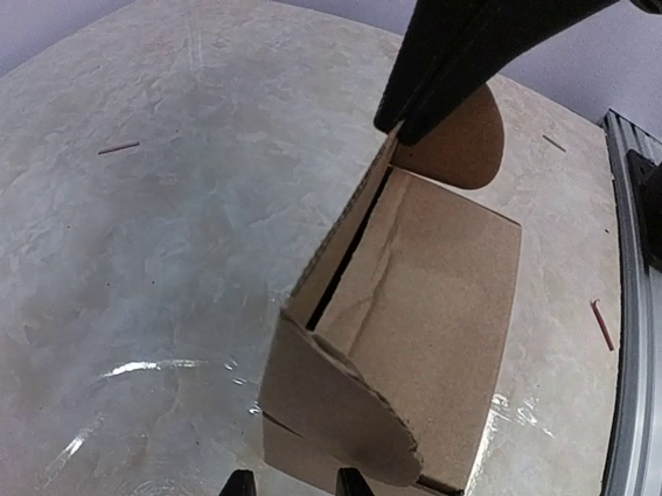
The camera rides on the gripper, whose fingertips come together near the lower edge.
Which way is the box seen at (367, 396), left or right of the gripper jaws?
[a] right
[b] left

[a] right

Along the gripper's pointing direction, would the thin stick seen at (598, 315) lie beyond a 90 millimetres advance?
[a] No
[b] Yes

[b] Yes

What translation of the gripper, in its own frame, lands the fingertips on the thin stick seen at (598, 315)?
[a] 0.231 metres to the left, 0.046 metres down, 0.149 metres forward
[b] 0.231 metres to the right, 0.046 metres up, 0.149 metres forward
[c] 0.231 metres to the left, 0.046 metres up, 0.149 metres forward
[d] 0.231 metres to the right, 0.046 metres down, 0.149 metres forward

[d] 0.231 metres to the right, 0.046 metres down, 0.149 metres forward

